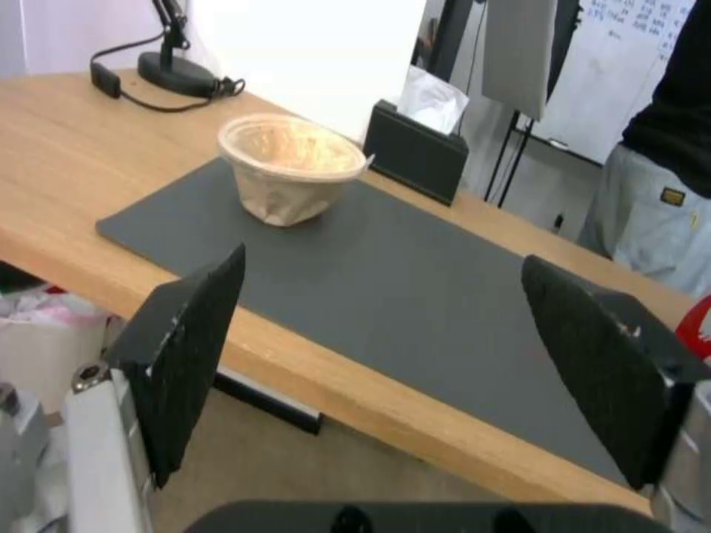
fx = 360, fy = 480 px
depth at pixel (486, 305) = 18.2 inches
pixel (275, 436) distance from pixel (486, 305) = 36.8 inches
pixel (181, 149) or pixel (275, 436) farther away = pixel (275, 436)
